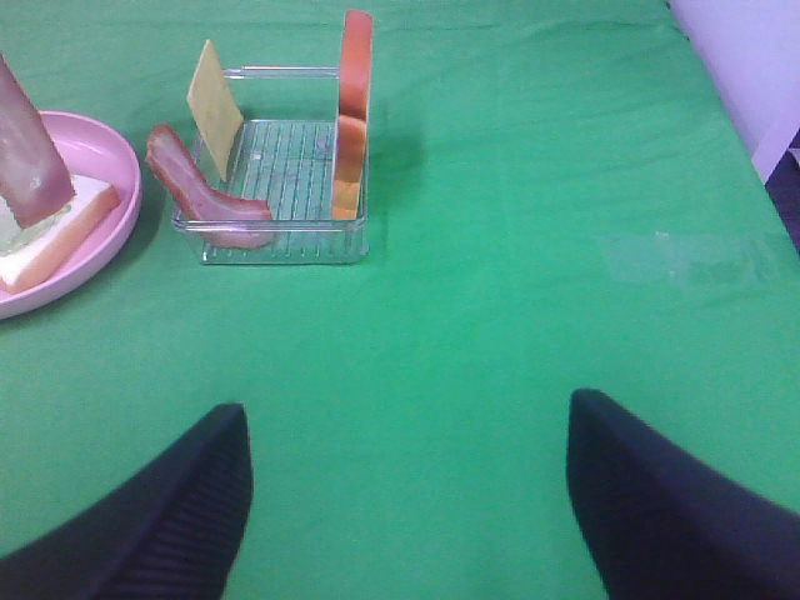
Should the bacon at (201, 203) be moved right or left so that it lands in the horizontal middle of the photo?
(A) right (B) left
A
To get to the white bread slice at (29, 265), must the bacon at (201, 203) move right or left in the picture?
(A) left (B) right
A
